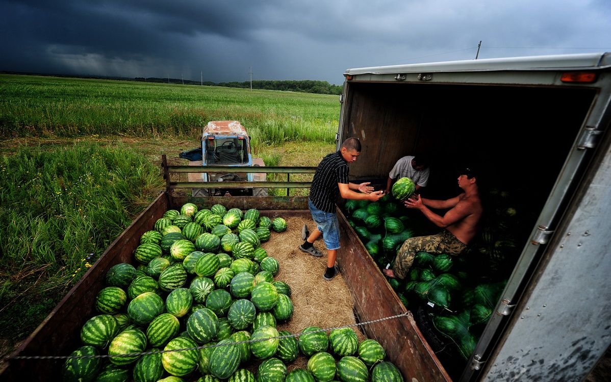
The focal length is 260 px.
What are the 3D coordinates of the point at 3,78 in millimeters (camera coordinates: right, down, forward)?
(-41095, -15354, 35000)

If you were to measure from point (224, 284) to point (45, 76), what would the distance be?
272 feet

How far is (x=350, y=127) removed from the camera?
4711 mm

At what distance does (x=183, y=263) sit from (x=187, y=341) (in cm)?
118

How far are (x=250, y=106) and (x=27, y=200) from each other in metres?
17.7

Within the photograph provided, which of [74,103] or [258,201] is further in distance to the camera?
[74,103]

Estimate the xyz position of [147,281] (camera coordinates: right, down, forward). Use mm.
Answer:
(-1882, 1079, 3053)

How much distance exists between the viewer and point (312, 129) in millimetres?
13164

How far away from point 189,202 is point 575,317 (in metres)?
5.14

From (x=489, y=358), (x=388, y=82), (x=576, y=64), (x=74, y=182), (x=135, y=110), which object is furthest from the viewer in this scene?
(x=135, y=110)

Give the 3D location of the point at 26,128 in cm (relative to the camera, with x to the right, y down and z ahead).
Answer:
(-1125, -251, 1035)

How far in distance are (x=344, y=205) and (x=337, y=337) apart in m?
2.65

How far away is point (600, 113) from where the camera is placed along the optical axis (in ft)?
4.01

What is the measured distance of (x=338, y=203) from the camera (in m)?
4.99

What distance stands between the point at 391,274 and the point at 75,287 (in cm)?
365

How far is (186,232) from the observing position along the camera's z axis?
13.3 feet

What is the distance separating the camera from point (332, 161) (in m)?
3.49

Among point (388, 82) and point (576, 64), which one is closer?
point (576, 64)

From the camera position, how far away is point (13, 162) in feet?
20.1

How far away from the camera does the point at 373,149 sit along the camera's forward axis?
17.0 feet

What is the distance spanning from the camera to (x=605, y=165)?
125cm

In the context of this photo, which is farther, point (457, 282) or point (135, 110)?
point (135, 110)

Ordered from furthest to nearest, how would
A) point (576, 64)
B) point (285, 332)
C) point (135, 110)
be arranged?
point (135, 110) > point (285, 332) > point (576, 64)
